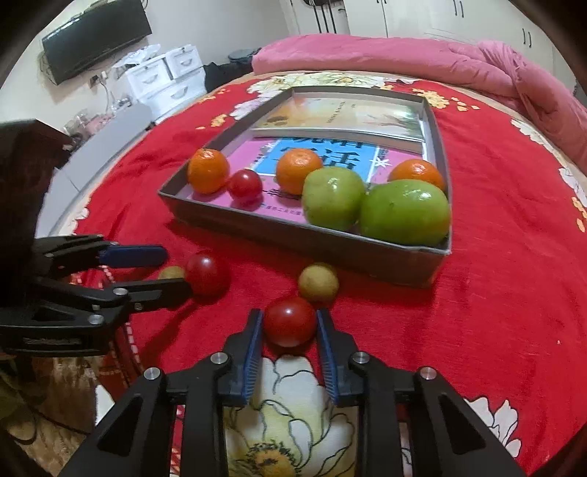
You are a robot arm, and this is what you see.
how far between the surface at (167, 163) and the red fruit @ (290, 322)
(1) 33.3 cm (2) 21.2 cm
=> 1
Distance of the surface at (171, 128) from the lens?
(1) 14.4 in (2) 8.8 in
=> 1
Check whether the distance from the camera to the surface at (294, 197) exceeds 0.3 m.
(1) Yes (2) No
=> 2
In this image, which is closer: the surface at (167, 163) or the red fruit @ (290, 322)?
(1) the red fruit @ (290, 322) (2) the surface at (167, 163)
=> 1
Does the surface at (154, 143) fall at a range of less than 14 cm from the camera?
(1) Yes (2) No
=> 2
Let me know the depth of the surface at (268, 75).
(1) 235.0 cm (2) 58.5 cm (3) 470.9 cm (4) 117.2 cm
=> 2
